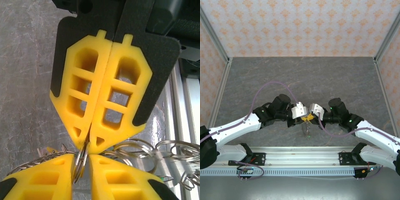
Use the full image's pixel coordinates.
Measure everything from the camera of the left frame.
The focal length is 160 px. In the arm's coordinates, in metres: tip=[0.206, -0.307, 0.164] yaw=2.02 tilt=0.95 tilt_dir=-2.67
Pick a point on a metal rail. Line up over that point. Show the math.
Metal rail: pixel (194, 104)
Where the gripper would land: (81, 161)
Gap right in the picture ~ 0.182 m
Gap up in the picture ~ 0.111 m
Picture right, in the arm's axes = (cos(yaw), sin(yaw)) = (cos(2.02), sin(2.02)) = (-0.434, 0.901)
Picture up, in the arm's axes = (-sin(yaw), cos(yaw)) = (-0.901, -0.434)
Move = gap right * picture right + gap up * picture up = 0.182 * (-0.434, 0.901) + 0.111 * (-0.901, -0.434) = (-0.179, 0.116) m
New position = tip + move = (0.206, -0.307) + (-0.179, 0.116) = (0.027, -0.191) m
Length of the move = sqrt((-0.179)**2 + 0.116**2) = 0.213 m
Lined up before the move (within 0.02 m)? 0.213 >= 0.02, so no
